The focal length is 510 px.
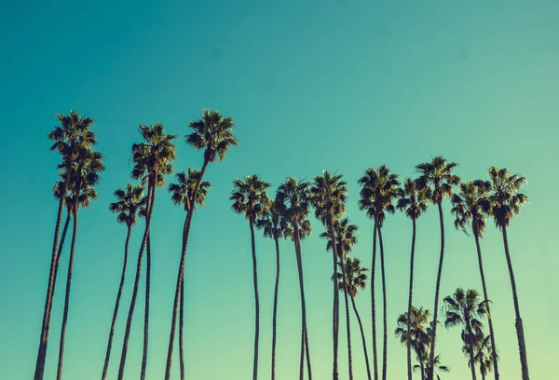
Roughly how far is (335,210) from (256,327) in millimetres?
13733

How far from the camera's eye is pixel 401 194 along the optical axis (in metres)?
50.9

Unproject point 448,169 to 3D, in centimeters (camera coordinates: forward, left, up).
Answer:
(4859, -1614, 200)

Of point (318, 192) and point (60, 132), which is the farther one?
point (318, 192)

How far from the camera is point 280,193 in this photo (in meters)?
50.8

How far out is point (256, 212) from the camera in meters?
49.9

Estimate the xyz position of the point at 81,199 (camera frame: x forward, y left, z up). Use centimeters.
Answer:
(4600, 1789, -88)

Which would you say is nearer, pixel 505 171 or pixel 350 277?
pixel 505 171

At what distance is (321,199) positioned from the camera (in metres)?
50.0

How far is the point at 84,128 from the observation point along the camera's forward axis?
140 ft

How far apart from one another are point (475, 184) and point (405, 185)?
6.54 metres

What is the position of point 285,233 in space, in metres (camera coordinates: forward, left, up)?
(51.97, -0.62, -4.42)

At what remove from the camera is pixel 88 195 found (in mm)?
46125

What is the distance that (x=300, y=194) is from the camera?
1989 inches

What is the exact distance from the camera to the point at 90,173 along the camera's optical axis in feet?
147

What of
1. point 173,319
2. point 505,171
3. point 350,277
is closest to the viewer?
point 173,319

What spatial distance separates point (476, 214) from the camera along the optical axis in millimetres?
48844

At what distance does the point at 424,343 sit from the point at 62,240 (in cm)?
3902

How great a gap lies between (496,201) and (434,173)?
238 inches

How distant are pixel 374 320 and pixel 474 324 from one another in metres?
10.2

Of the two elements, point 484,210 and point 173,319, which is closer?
point 173,319

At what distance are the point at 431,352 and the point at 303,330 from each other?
38.4ft

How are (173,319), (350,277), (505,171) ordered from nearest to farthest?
(173,319)
(505,171)
(350,277)
